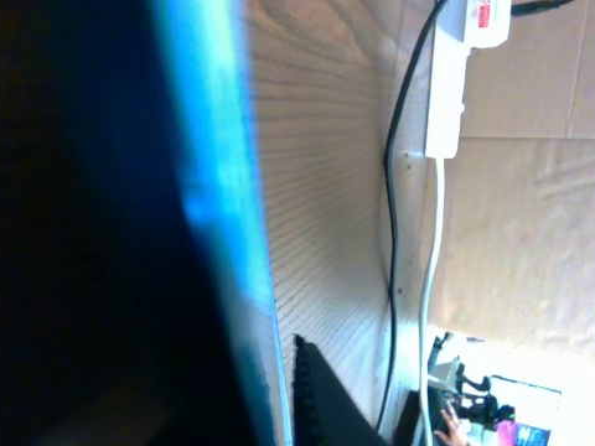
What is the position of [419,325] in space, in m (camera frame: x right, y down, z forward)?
(0.138, 0.117, 0.468)

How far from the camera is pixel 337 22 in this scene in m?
0.169

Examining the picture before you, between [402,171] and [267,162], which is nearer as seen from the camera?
[267,162]

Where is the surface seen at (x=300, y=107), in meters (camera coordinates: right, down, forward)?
(0.001, -0.041, 0.145)

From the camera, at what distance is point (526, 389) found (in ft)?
8.433

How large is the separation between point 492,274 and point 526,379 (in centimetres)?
228.6

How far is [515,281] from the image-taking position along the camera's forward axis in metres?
0.811

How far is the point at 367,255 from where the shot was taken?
0.258m

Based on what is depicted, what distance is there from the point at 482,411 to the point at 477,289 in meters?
1.823

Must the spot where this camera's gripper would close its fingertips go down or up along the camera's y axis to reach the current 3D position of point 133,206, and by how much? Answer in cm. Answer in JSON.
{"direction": "up", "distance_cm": 3.7}

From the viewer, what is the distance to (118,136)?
7.5 centimetres

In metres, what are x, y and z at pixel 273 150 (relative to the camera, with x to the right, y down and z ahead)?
(-0.008, -0.024, 0.131)

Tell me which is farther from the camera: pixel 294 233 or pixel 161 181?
pixel 294 233

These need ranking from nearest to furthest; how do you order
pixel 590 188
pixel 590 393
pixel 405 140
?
pixel 405 140 → pixel 590 188 → pixel 590 393

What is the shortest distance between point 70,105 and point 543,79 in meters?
0.839

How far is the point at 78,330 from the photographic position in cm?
7.1

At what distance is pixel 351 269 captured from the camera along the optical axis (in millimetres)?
230

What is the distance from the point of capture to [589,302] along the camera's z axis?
763 millimetres

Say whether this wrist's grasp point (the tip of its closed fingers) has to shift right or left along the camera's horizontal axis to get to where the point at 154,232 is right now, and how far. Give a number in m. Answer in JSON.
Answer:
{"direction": "left", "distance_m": 0.024}

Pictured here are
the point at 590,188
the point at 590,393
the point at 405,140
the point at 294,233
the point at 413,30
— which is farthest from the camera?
the point at 590,393

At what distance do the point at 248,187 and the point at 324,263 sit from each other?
79mm

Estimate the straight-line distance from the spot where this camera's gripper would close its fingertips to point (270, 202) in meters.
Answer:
0.056

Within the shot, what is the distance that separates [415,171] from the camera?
37.9cm

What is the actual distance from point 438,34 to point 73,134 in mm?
385

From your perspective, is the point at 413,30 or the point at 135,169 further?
the point at 413,30

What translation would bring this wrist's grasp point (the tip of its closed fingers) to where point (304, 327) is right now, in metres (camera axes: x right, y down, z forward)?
(0.010, 0.011, 0.078)

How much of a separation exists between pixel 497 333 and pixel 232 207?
0.880 m
